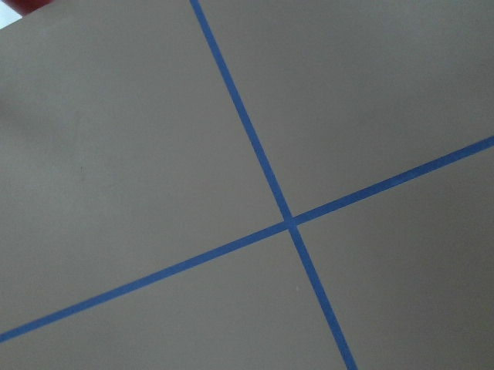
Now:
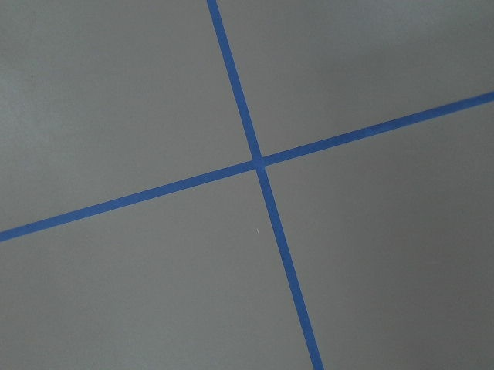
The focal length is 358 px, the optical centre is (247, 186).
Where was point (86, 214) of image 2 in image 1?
[138, 286]
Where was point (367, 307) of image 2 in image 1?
[417, 357]
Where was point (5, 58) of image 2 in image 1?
[58, 153]
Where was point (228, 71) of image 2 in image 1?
[252, 140]
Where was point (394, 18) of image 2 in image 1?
[404, 70]
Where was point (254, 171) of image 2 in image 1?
[287, 231]
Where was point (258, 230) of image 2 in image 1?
[297, 288]
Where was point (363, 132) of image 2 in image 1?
[389, 182]
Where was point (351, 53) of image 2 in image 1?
[366, 108]
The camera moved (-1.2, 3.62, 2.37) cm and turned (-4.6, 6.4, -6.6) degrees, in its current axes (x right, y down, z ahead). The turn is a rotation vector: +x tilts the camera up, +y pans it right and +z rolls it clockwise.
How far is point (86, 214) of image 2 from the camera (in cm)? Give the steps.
Same point in image 1: (138, 286)
Lens distortion: small
Corrected for the turn = (138, 286) rotated by (4.6, -6.4, 6.6) degrees = (85, 244)
Parallax in y = 244 - 214 = 30 px
Pixels from centre = 244 - 186 = 58 px
Depth = (focal length * move down - pixels from centre * move ahead) / parallax = (358 * 3.62 - 58 * 2.37) / 30 = (1295.96 - 137.46) / 30 = 1158.5 / 30 = 38.6 cm
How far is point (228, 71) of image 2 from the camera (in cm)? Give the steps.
Same point in image 1: (252, 140)
Lens distortion: small
Corrected for the turn = (252, 140) rotated by (4.6, -6.4, 6.6) degrees = (219, 109)
Parallax in y = 109 - 71 = 38 px
Pixels from centre = 109 - 186 = -77 px
Depth = (focal length * move down - pixels from centre * move ahead) / parallax = (358 * 3.62 - (-77) * 2.37) / 38 = (1295.96 - (-182.49)) / 38 = 1478.45 / 38 = 38.9 cm
